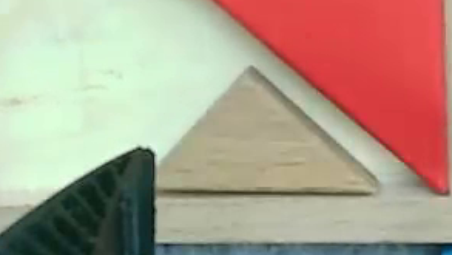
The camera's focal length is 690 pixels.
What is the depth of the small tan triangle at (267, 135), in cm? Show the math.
Real size ≈ 2.2 cm
Edge pixels: (267, 191), (268, 82)
Size in the image = √((268 - 267)² + (191 - 82)²) = 109 px
Depth = focal length × real size / size in the image = 690 × 2.2 / 109 = 13.9 cm
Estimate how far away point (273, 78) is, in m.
0.14
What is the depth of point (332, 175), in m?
0.14
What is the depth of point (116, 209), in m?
0.11
